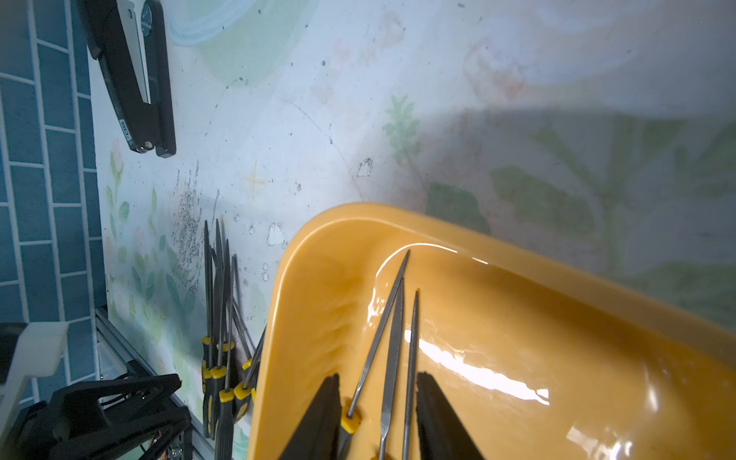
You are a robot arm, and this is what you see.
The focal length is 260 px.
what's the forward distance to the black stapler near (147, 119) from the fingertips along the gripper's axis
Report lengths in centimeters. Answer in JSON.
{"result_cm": 23.1}
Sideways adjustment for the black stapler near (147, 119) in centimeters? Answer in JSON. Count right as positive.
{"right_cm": -23.7}
